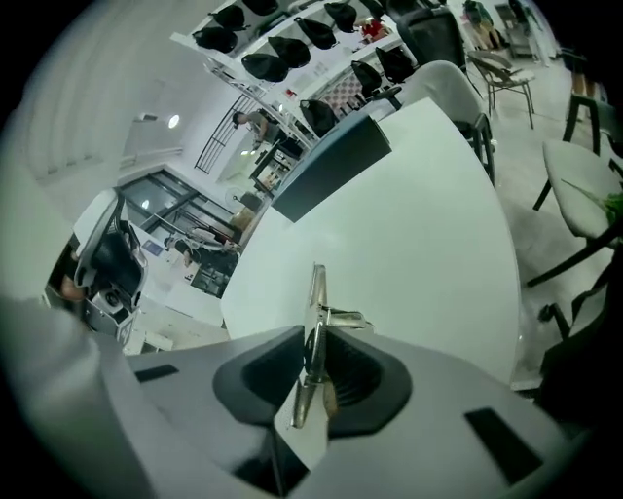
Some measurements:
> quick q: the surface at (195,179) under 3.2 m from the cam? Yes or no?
no
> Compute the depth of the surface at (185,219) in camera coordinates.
388.4 cm
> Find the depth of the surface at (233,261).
368.5 cm
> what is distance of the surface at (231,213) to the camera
580.2 cm
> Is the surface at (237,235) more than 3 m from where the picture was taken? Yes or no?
yes
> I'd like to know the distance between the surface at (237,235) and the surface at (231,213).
121.5 cm
